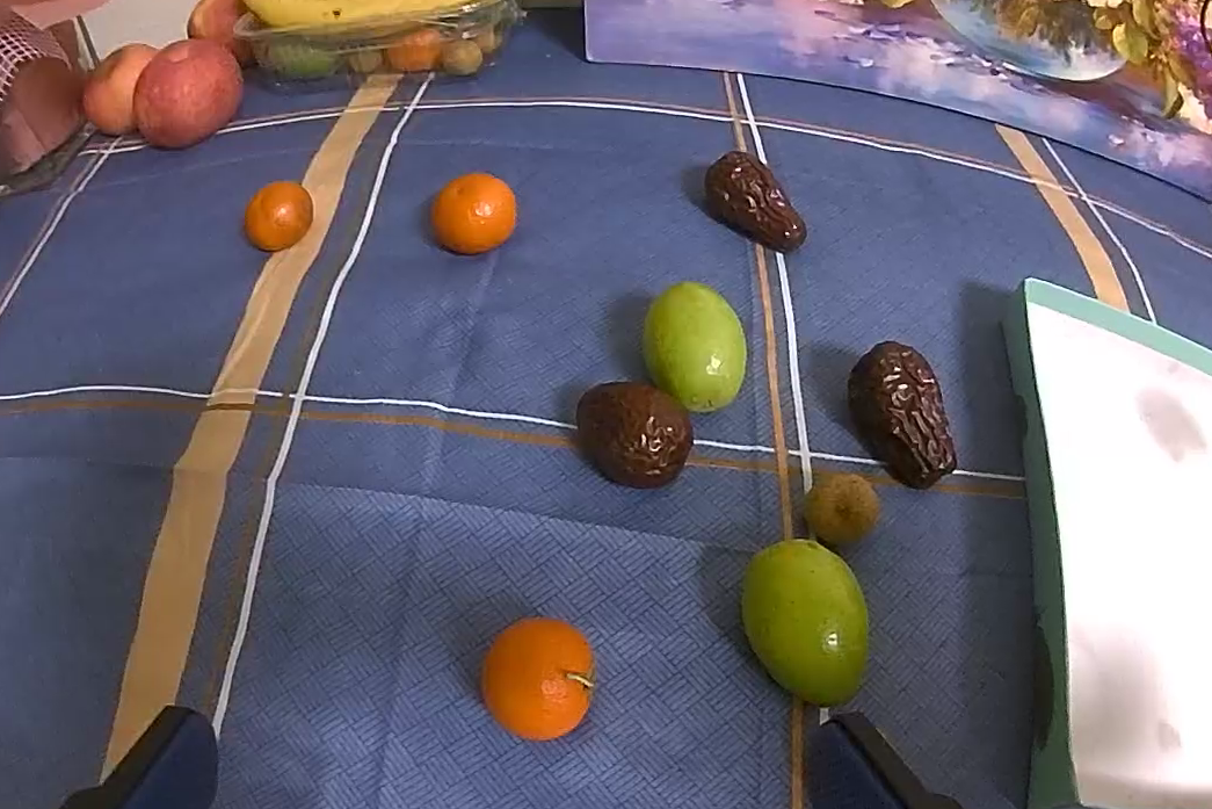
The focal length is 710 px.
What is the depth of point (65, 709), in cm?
22.5
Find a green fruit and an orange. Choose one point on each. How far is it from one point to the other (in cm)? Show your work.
Green fruit: at (800, 600), depth: about 19.4 cm
Orange: at (537, 669), depth: about 19.4 cm
Offset in the image plane: about 7.9 cm
Depth offset = 19.4 - 19.4 = 0.0 cm
Total distance = sqrt(offset in the image plane^2 + depth offset^2) = sqrt(7.9^2 + 0.0^2) = 7.9 cm
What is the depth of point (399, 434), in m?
0.269
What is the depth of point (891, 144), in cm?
33.9
